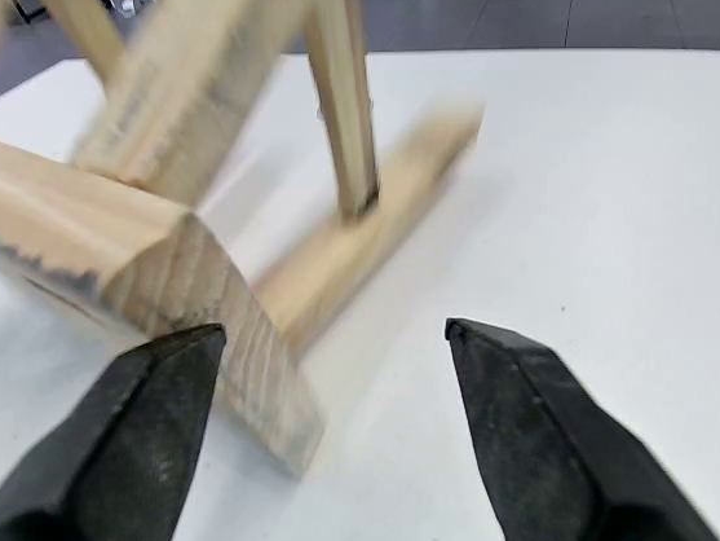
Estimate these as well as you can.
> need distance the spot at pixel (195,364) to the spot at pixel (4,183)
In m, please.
0.083
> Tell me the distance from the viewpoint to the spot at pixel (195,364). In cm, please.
8.2
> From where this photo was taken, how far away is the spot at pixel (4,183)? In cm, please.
10.8
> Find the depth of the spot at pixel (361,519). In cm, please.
15.3
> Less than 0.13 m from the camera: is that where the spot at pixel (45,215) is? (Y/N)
Y
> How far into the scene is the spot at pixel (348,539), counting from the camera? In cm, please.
15.0
